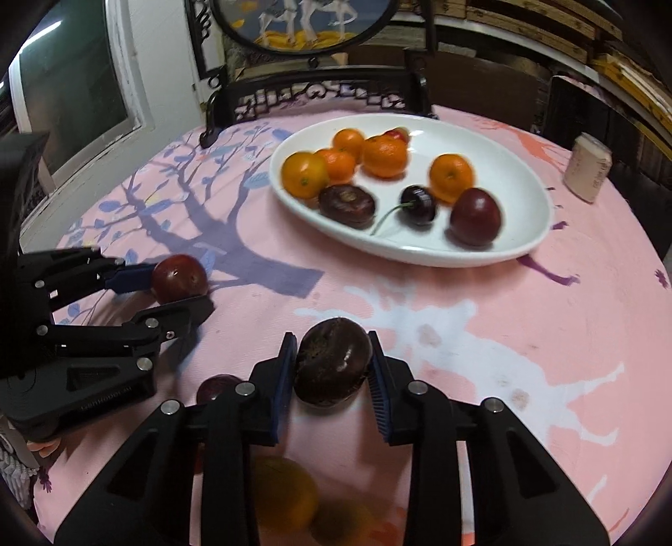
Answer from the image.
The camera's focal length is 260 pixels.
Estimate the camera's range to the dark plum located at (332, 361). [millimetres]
91 mm.

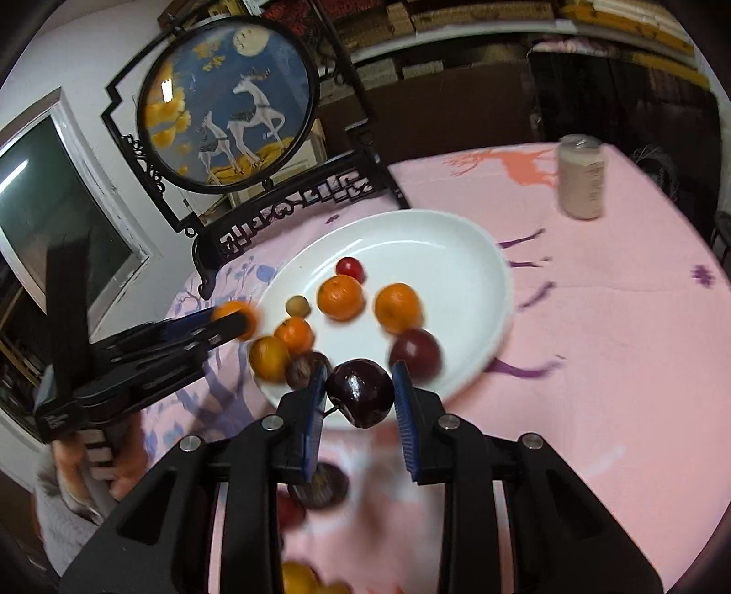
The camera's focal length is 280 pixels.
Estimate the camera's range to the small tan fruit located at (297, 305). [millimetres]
290 mm.

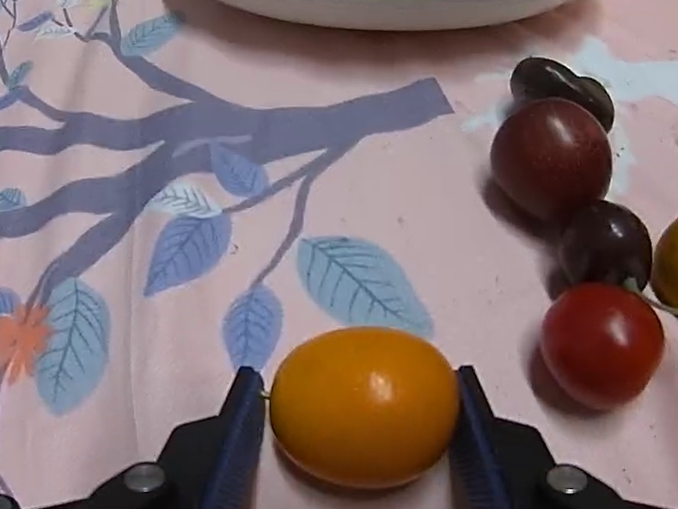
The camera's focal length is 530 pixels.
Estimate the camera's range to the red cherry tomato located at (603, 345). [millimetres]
109 mm.

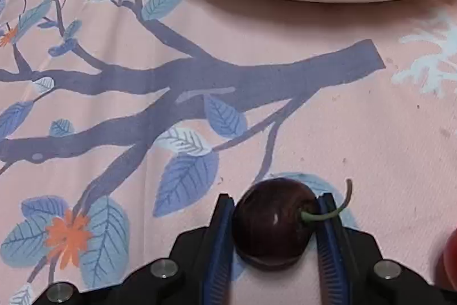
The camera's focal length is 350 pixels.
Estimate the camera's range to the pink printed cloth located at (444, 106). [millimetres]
153 mm.

